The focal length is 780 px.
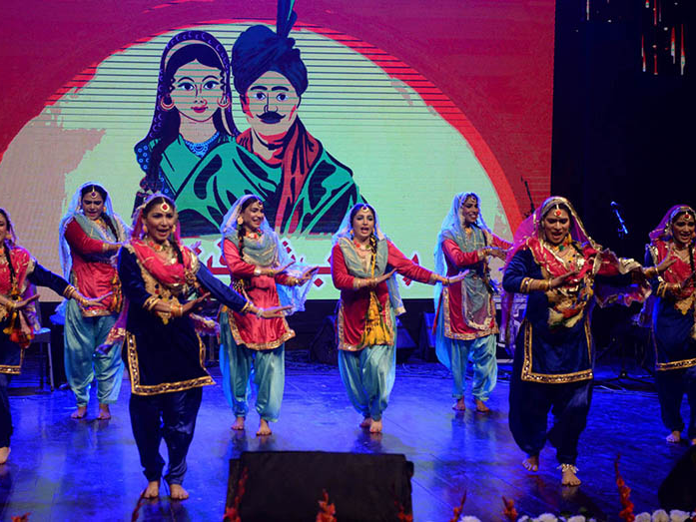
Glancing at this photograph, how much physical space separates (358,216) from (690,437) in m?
2.55

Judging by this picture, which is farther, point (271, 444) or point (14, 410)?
point (14, 410)

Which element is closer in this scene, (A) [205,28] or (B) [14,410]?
(B) [14,410]

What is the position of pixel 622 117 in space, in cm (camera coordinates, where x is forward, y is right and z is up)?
(897, 315, 165)

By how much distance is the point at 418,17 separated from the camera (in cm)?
812

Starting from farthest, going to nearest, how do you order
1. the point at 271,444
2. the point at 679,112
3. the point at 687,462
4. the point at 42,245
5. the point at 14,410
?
the point at 679,112
the point at 42,245
the point at 14,410
the point at 271,444
the point at 687,462

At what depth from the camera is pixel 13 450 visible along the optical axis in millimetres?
4746

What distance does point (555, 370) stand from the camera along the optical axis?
4.08m

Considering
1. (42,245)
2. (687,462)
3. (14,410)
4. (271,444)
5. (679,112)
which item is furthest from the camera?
(679,112)

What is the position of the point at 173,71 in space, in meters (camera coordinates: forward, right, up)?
(7.80, -1.75, 1.90)

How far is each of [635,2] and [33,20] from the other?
254 inches

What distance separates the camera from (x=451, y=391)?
6709mm

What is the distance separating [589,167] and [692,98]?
145cm

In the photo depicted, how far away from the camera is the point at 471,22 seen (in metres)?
8.21

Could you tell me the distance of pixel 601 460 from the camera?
4550mm

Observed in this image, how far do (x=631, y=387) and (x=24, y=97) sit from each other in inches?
249

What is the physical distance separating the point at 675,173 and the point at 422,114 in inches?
126

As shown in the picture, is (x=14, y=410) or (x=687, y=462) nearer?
(x=687, y=462)

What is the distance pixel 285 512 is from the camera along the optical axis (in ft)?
8.62

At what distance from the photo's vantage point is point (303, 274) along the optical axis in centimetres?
519

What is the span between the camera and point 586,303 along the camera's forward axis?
4127 millimetres

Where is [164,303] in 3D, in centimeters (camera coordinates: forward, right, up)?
(361, -85, -20)

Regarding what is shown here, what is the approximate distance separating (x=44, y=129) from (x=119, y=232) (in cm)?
238
